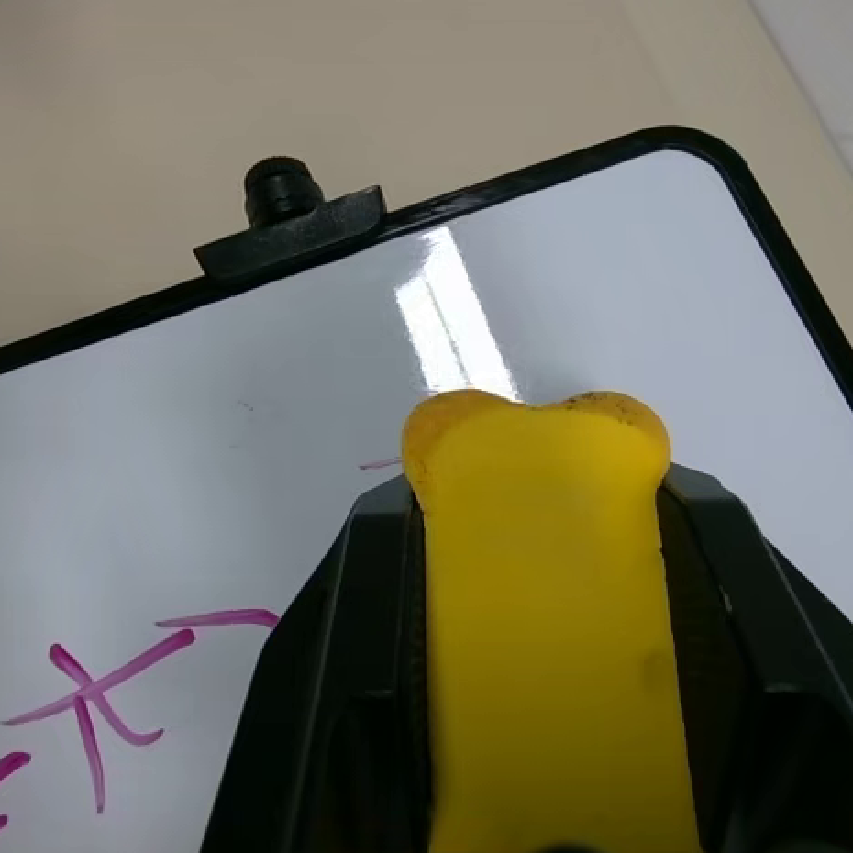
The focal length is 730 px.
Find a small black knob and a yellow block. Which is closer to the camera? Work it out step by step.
Small black knob: at (281, 191), depth ≈ 11.8 cm
Yellow block: at (551, 653), depth ≈ 7.4 cm
Depths: 7.4 < 11.8
Closer to the camera: yellow block
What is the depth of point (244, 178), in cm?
12.1
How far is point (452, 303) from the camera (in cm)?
11.5
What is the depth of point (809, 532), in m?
0.10
